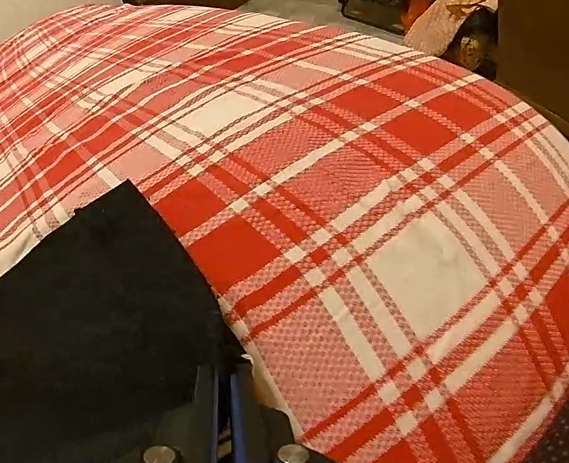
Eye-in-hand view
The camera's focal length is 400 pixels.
How far apart, point to point, are the bed cover at pixel (407, 218) and the spot at pixel (9, 359)? Tell me briefly. It comes to 0.21m.
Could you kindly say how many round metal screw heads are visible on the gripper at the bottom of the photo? Two screw heads.
How much farther from the viewer is point (314, 195) than point (95, 354)? Tell me briefly. My estimate is 0.04m.
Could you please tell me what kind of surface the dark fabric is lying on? A checked cloth, apparently on a bed.
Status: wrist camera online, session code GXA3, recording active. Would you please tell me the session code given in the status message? The session code is GXA3.
When you look at this photo, can you tell me which of the two, the spot at pixel (9, 359) or point (56, 119), is positioned farther away from the camera that took it? Tell me briefly. Point (56, 119) is the more distant one.
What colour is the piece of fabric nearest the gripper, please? The fabric nearest the gripper is black.
